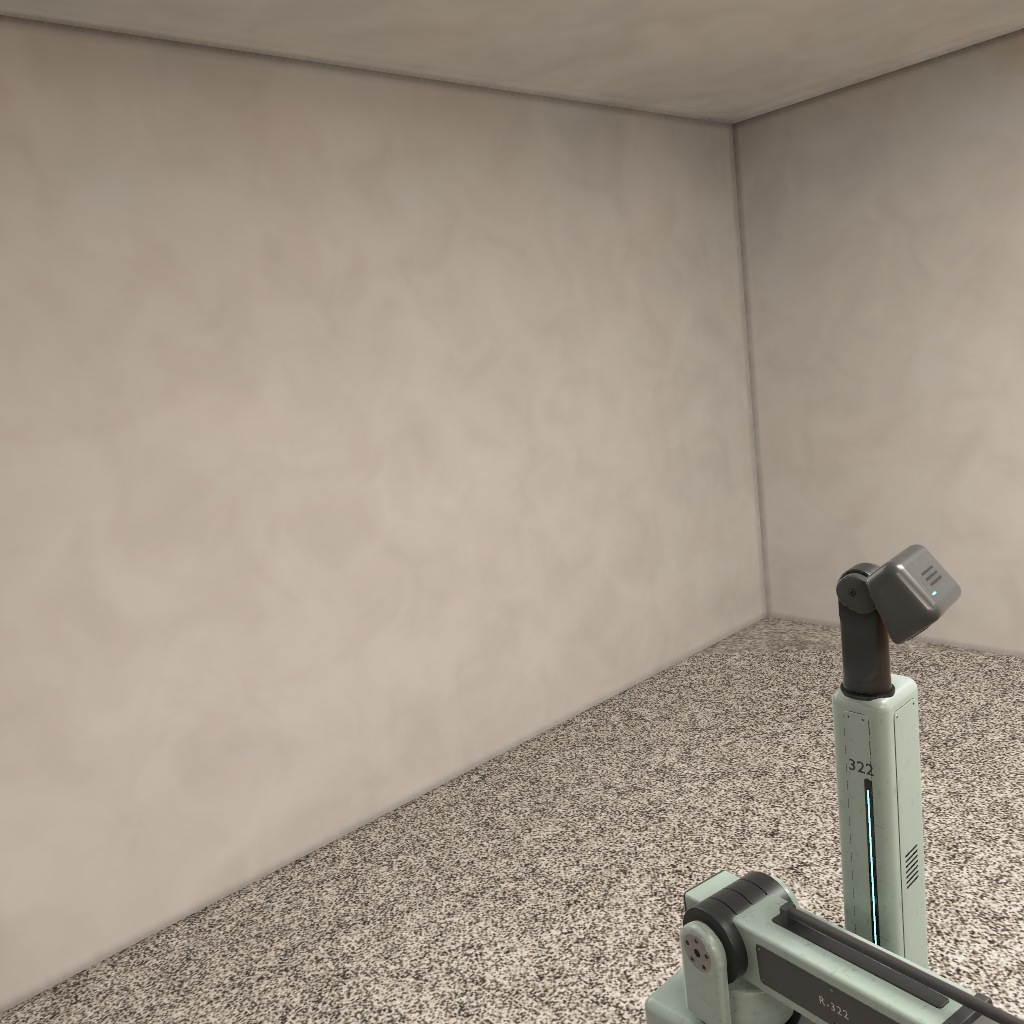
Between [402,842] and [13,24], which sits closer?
[13,24]

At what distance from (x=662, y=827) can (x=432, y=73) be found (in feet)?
10.665

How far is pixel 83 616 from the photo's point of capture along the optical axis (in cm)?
291.5

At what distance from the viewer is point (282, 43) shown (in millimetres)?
3156

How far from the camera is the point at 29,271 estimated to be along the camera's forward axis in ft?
9.040

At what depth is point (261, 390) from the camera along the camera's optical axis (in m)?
3.298

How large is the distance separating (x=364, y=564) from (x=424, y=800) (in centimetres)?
110.9

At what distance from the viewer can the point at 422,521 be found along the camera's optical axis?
3.834m

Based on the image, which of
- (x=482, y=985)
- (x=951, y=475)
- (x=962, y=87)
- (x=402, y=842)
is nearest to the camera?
(x=482, y=985)

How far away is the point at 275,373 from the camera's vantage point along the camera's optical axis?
333.3 cm

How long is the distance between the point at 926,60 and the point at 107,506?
14.347 ft

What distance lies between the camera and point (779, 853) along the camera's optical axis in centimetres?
315.5

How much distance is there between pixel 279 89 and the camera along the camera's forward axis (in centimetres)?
328.4

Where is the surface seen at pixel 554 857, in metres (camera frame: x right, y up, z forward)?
(0.162, -1.317, 3.301)

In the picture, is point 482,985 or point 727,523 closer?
point 482,985

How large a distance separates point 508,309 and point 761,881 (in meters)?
3.200

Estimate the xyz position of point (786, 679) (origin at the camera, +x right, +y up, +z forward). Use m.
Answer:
(1.488, -0.908, 4.695)

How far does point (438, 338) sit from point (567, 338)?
32.18 inches

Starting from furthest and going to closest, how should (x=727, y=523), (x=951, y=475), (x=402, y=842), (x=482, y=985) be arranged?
1. (x=727, y=523)
2. (x=951, y=475)
3. (x=402, y=842)
4. (x=482, y=985)

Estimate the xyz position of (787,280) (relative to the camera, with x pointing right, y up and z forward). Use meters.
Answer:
(1.641, 1.379, 5.160)

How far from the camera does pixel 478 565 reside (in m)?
4.063

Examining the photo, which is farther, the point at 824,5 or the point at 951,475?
the point at 951,475

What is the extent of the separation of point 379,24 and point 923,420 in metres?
3.419
